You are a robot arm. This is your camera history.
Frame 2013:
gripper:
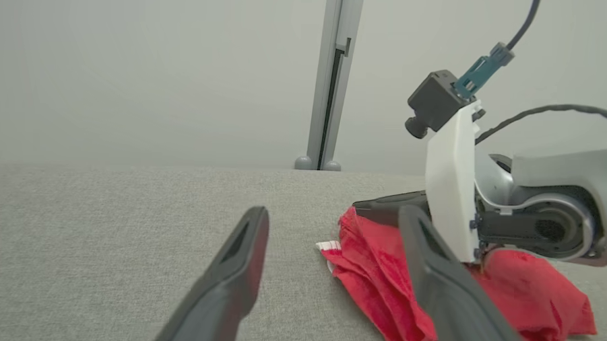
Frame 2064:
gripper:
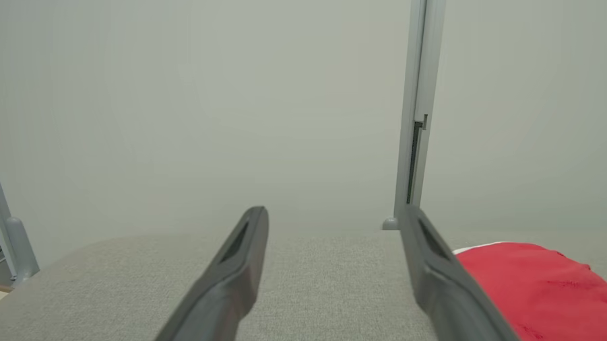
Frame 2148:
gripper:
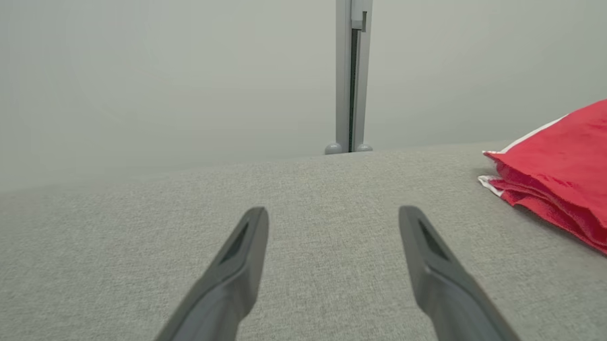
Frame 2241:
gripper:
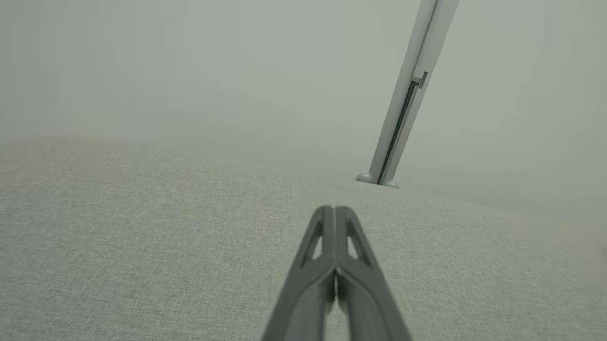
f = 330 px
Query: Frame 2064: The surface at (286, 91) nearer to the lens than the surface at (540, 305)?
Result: No
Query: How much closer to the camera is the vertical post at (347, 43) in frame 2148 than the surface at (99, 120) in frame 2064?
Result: 148 millimetres
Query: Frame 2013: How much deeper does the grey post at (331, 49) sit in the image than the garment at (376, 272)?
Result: 463 millimetres
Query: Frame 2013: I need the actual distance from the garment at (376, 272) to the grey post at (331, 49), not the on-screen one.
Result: 558 millimetres
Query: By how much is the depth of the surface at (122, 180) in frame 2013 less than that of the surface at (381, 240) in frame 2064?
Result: 89 millimetres
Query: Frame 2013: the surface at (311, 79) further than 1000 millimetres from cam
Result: No
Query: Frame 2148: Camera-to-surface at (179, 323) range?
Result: 64 millimetres
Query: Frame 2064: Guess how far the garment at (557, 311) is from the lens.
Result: 243 millimetres
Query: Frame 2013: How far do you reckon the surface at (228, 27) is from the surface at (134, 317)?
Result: 554 millimetres
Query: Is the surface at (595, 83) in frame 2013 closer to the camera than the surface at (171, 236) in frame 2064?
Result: No
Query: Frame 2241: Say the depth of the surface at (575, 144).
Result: 724 millimetres
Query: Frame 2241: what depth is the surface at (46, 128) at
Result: 817 millimetres
